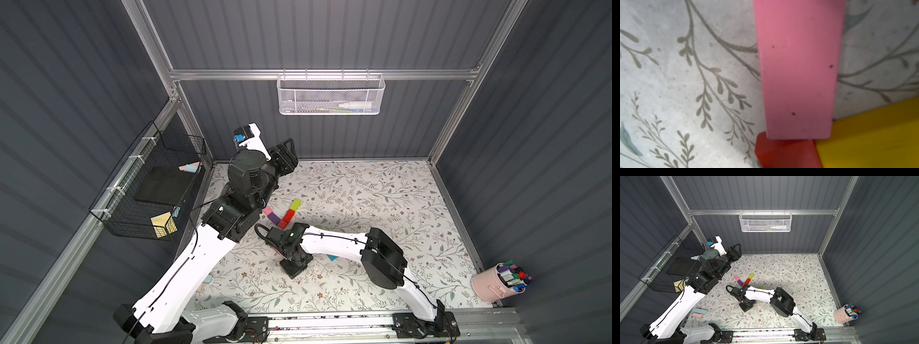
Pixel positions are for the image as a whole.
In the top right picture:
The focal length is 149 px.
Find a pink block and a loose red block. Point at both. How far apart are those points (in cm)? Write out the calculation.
Pink block: at (799, 56), depth ≈ 5.3 cm
Loose red block: at (790, 163), depth ≈ 7.3 cm
Offset in the image plane ≈ 4.4 cm
Depth offset = 7.3 - 5.3 = 2.0 cm
Straight-line distance = sqrt(offset in the image plane^2 + depth offset^2) = sqrt(4.4^2 + 2.0^2) = 4.8 cm
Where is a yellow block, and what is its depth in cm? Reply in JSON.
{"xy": [893, 143], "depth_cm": 6.4}
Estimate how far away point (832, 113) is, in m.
0.061
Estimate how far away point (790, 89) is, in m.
0.058
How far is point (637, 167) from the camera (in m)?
0.114
